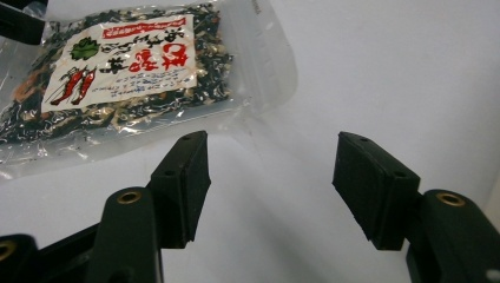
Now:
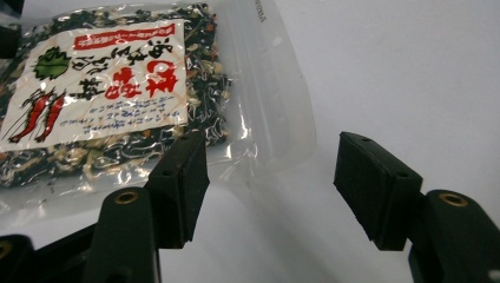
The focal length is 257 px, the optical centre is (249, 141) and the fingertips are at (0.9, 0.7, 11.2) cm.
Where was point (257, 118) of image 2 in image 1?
[253, 82]
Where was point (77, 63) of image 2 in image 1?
[105, 47]
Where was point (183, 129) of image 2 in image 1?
[193, 90]
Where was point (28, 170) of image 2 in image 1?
[66, 125]
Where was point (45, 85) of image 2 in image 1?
[79, 64]
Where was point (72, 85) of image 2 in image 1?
[101, 63]
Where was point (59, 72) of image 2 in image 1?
[91, 54]
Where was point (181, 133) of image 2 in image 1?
[191, 94]
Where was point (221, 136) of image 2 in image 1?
[224, 95]
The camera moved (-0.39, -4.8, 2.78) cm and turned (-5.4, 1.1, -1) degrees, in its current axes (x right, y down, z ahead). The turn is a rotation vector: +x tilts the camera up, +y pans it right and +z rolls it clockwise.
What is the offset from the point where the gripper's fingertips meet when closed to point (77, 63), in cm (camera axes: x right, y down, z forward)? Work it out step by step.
In image 1: (105, 47)
Lens distortion: small
With the camera's turn undone = (105, 47) rotated by (5.4, -1.1, 1) degrees = (94, 14)
Parallax in y = 14 - 63 = -49 px
Pixels from centre = 14 - 141 = -127 px
Depth = (focal length × move down - pixels from centre × move ahead) / parallax = (257 × (-4.8) - (-127) × 2.78) / (-49) = (-1233.6 - (-353.06)) / (-49) = -880.54 / (-49) = 18.0 cm
Right of the camera = (x - centre x) × depth / focal length = (77 - 249) × 18.0 / 257 = -12.0 cm
Down from the camera = (y - centre y) × depth / focal length = (63 - 141) × 18.0 / 257 = -5.5 cm
Offset = (right, down, depth) - fingertips = (-12.0, -5.5, 18.0) - (0.9, 0.7, 11.2) = (-12.9, -6.2, 6.8) cm
Would the fingertips close on that exact spot? no
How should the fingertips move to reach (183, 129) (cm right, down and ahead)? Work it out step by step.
In image 1: (193, 90)
Lens distortion: small
With the camera's turn undone = (193, 90) rotated by (5.4, -1.1, 1) degrees = (188, 63)
Parallax in y = 63 - 129 = -66 px
Pixels from centre = 63 - 141 = -78 px
Depth = (focal length × move down - pixels from centre × move ahead) / parallax = (257 × (-4.8) - (-78) × 2.78) / (-66) = (-1233.6 - (-216.84)) / (-66) = -1016.76 / (-66) = 15.4 cm
Right of the camera = (x - centre x) × depth / focal length = (183 - 249) × 15.4 / 257 = -4.0 cm
Down from the camera = (y - centre y) × depth / focal length = (129 - 141) × 15.4 / 257 = -0.7 cm
Offset = (right, down, depth) - fingertips = (-4.0, -0.7, 15.4) - (0.9, 0.7, 11.2) = (-4.9, -1.4, 4.2) cm
Would the fingertips close on that exact spot? no
